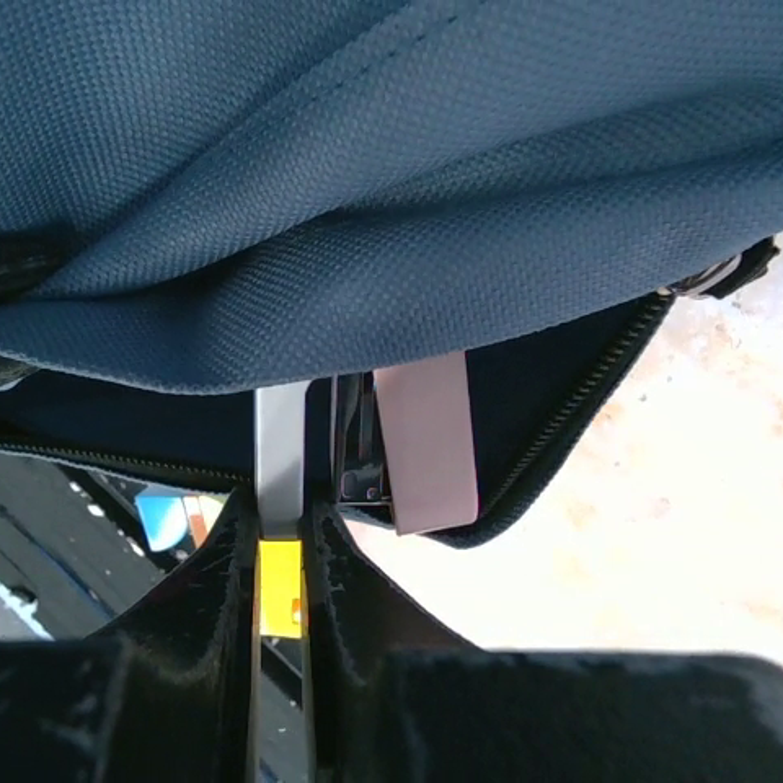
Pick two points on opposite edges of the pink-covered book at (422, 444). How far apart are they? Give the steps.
Real size ≈ 1.5 cm
Opposite edges: (385, 450), (472, 437)
Apparent size = √((472 - 385)² + (450 - 437)²) = 88 px
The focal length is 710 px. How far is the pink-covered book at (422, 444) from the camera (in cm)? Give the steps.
Depth = focal length · real size / apparent size = 710 · 1.5 / 88 = 12.1 cm
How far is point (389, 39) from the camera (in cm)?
6.9
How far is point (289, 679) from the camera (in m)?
0.401
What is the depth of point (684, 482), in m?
0.283
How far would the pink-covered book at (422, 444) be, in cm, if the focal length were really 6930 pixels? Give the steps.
Depth = focal length · real size / apparent size = 6930 · 1.5 / 88 = 118.1 cm
